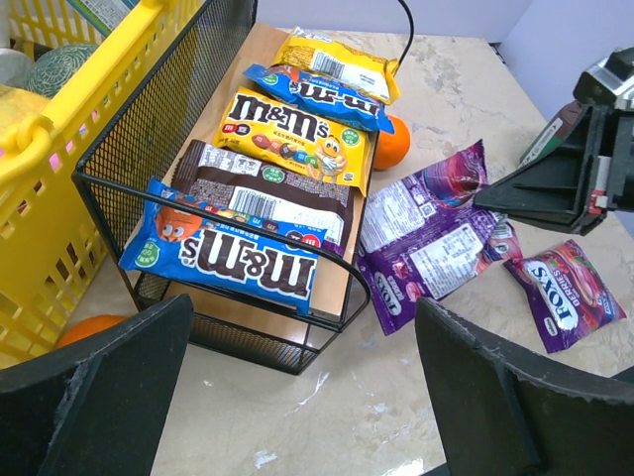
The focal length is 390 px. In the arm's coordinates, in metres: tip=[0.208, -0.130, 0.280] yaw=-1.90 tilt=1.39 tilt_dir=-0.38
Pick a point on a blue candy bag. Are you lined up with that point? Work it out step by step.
Blue candy bag: at (322, 96)
Where the gripper would land, going straight down: (241, 404)
Gap right in the picture ~ 0.030 m
Gap up in the picture ~ 0.219 m
Picture right, in the arm's axes = (cos(yaw), sin(yaw)) = (cos(-1.90), sin(-1.90)) = (-0.323, -0.946)
Picture up, in the arm's axes = (-sin(yaw), cos(yaw)) = (0.946, -0.323)
Move = gap right * picture right + gap up * picture up = 0.030 * (-0.323, -0.946) + 0.219 * (0.946, -0.323) = (0.197, -0.099) m
New position = tip + move = (0.208, -0.130) + (0.197, -0.099) = (0.405, -0.229) m
Distance to move = sqrt(0.197**2 + (-0.099)**2) = 0.220 m
Lined up (within 0.02 m)? 0.220 >= 0.02, so no
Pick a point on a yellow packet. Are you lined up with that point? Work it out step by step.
Yellow packet: at (327, 151)
Where the gripper would land, going straight down: (241, 404)
Gap right in the picture ~ 0.038 m
Gap up in the picture ~ 0.171 m
Picture right, in the arm's axes = (cos(yaw), sin(yaw)) = (cos(-1.90), sin(-1.90)) = (-0.323, -0.946)
Picture up, in the arm's axes = (-sin(yaw), cos(yaw)) = (0.946, -0.323)
Move = gap right * picture right + gap up * picture up = 0.038 * (-0.323, -0.946) + 0.171 * (0.946, -0.323) = (0.149, -0.091) m
New position = tip + move = (0.208, -0.130) + (0.149, -0.091) = (0.357, -0.221) m
Distance to move = sqrt(0.149**2 + (-0.091)**2) = 0.175 m
Lined up (within 0.02 m)? 0.175 >= 0.02, so no
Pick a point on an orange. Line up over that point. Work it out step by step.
Orange: at (392, 146)
Where the gripper would land, going straight down: (241, 404)
Gap right in the picture ~ 0.162 m
Gap up in the picture ~ 0.320 m
Picture right, in the arm's axes = (cos(yaw), sin(yaw)) = (cos(-1.90), sin(-1.90)) = (-0.323, -0.946)
Picture up, in the arm's axes = (-sin(yaw), cos(yaw)) = (0.946, -0.323)
Move = gap right * picture right + gap up * picture up = 0.162 * (-0.323, -0.946) + 0.320 * (0.946, -0.323) = (0.250, -0.257) m
New position = tip + move = (0.208, -0.130) + (0.250, -0.257) = (0.458, -0.387) m
Distance to move = sqrt(0.250**2 + (-0.257)**2) = 0.359 m
Lined up before the move (within 0.02 m)? 0.359 >= 0.02, so no
